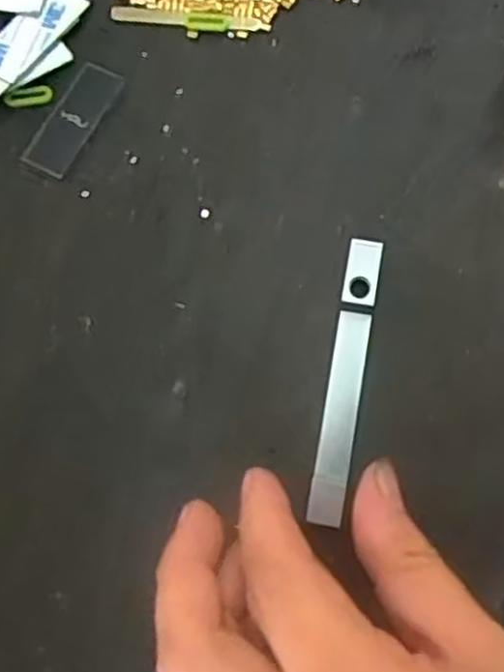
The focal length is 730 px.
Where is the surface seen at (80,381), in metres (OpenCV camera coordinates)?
(-0.062, 0.015, 0.284)

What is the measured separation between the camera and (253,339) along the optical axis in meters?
0.281

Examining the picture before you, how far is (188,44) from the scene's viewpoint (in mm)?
304

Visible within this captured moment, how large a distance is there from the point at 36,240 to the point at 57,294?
0.080 feet

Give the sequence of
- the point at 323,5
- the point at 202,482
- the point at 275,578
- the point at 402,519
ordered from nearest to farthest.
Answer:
the point at 275,578
the point at 402,519
the point at 202,482
the point at 323,5

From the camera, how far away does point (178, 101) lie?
0.300m

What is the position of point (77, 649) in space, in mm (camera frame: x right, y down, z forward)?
(-56, 101, 270)

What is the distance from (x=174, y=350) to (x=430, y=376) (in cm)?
9.5

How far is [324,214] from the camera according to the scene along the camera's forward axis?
28.6 centimetres

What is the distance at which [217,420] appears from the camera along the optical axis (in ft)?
0.903

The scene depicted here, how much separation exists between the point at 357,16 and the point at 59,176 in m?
0.143

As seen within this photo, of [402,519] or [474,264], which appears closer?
[402,519]

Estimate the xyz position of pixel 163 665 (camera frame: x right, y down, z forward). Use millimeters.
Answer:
(-22, 86, 216)

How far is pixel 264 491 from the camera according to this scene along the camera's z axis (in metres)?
0.245

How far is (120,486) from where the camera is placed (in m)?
0.276

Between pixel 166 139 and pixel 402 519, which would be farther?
pixel 166 139

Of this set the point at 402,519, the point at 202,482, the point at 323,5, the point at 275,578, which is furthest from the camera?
the point at 323,5

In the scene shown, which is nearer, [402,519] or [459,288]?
[402,519]

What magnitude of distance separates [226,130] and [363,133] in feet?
0.186

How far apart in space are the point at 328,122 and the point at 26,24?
0.132m

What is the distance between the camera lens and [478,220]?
0.278 meters

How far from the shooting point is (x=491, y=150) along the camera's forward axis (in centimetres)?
28.1
